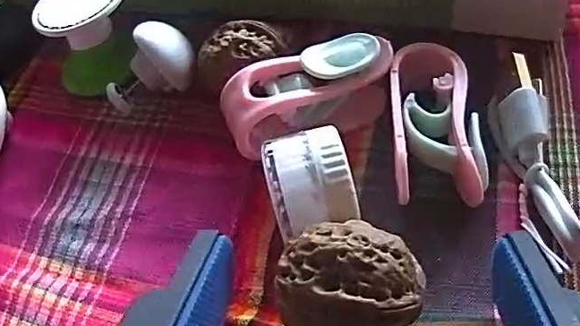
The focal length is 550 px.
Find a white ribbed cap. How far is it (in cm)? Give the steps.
Location: (308, 175)
Endpoints: (269, 195), (350, 172)
Apparent span = sqrt((350 - 269)^2 + (195 - 172)^2) = 84 px
Real span: about 2.0 cm
Depth = focal length * real span / apparent span = 550 * 2.0 / 84 = 13.1 cm
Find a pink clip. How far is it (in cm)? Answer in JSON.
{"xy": [291, 85], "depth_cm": 15.0}
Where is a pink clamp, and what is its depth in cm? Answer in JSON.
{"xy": [439, 119], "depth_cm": 14.6}
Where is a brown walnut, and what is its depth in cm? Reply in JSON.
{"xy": [349, 291], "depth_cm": 10.5}
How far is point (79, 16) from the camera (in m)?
0.157
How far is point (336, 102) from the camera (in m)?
0.150
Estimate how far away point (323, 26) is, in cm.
19.2
